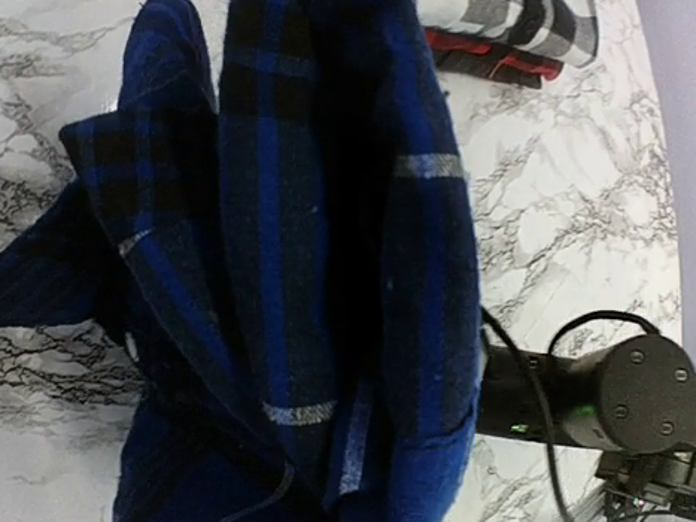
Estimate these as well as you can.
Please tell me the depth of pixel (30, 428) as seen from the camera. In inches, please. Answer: 9.2 in
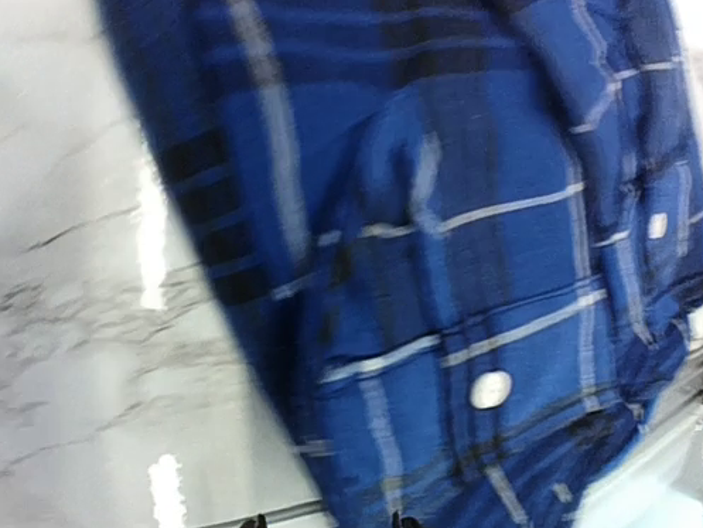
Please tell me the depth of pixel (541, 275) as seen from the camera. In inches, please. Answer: 6.0 in
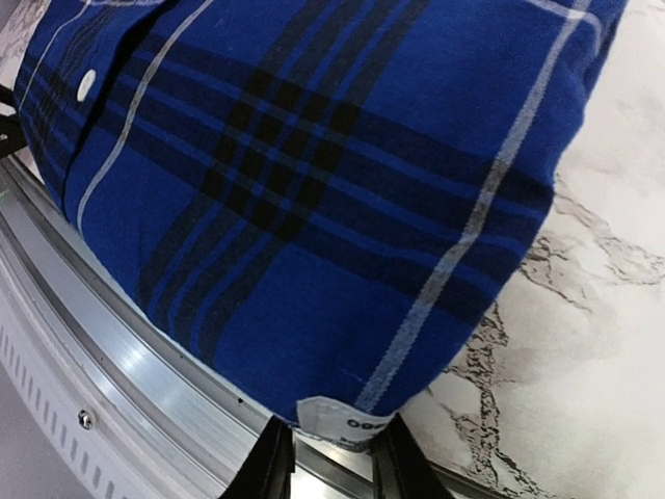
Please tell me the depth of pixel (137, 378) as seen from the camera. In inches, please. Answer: 5.0 in
